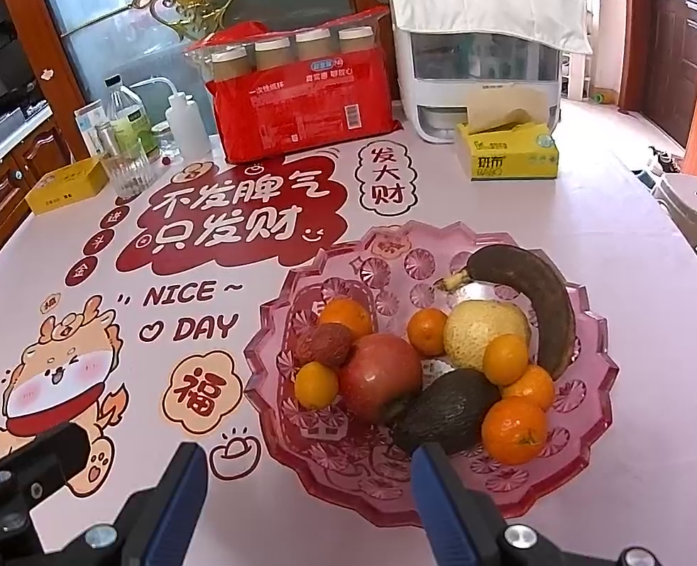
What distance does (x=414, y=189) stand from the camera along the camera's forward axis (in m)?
0.583

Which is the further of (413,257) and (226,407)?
(413,257)

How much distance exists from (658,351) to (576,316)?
13.6cm

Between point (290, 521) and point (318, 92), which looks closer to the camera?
point (290, 521)

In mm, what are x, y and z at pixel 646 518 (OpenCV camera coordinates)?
(240, 170, 241)

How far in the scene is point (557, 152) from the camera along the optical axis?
0.544m

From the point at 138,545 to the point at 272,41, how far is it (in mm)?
692

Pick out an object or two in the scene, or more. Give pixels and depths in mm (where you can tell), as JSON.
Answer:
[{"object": "red package", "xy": [308, 116], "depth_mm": 663}, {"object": "pink glass bowl", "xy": [584, 340]}]

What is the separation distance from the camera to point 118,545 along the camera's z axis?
6.1 centimetres

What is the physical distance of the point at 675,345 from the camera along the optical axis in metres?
0.350

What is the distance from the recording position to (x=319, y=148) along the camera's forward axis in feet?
2.319

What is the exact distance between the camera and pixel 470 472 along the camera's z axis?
0.273 metres

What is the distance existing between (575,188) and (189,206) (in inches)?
22.64

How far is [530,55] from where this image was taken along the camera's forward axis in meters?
0.557

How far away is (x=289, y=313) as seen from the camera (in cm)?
35.5

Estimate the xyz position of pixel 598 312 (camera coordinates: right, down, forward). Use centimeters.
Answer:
(25.8, 2.2, 39.3)

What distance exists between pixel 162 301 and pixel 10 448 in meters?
0.254

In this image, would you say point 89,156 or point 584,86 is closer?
point 89,156
